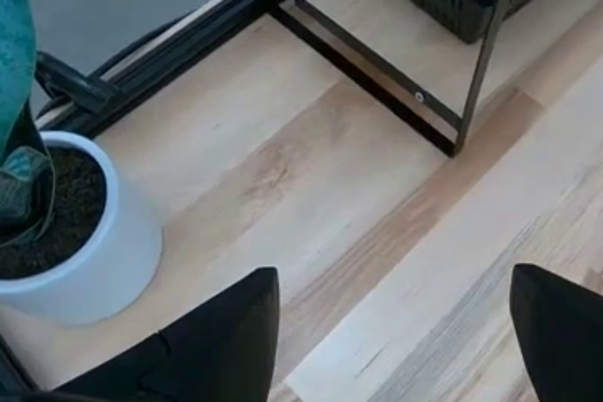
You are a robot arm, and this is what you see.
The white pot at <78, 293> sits 23.9 centimeters from the gripper's fingertips.
